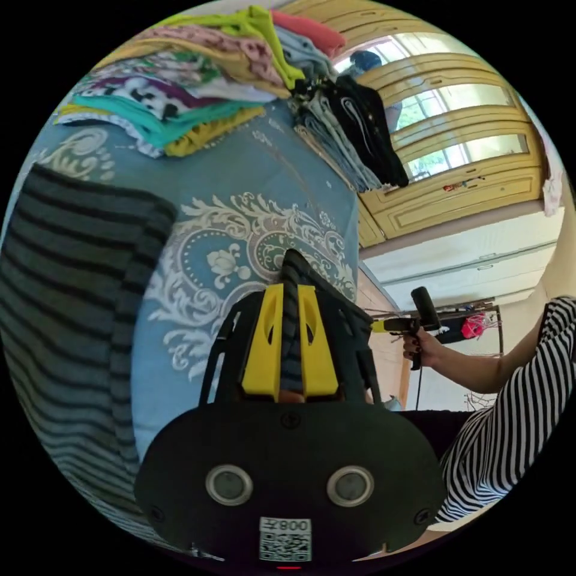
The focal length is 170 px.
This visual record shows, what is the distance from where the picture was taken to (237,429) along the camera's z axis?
43mm

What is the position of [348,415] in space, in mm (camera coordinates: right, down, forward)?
(20, 42, 47)

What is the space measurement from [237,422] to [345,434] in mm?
36

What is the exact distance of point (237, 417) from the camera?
47mm

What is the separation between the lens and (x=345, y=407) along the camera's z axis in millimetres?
50

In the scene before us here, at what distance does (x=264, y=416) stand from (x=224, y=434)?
0.015 metres

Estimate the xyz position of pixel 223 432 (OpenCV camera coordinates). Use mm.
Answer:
(-23, 46, 42)

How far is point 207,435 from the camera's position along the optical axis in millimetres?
40

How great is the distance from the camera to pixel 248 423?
0.045m

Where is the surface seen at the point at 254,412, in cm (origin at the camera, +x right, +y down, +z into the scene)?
(-1.3, 4.1, 4.9)

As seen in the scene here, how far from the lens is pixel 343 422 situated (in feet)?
0.149

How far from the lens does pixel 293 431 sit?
44 mm

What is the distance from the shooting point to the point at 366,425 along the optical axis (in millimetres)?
44

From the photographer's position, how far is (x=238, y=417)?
47 mm
